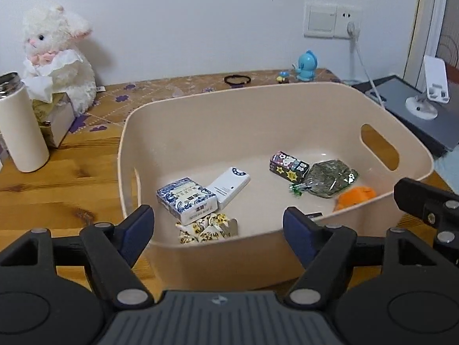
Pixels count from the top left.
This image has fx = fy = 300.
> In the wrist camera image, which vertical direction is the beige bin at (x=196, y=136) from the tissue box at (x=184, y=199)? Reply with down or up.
up
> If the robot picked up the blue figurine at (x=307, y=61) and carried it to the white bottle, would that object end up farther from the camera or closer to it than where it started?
closer
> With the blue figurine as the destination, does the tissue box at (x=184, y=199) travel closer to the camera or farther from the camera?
farther
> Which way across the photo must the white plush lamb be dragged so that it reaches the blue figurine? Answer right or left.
right
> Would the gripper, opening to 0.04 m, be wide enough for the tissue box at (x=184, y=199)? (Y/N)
N
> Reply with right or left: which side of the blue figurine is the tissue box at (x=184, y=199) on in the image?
left
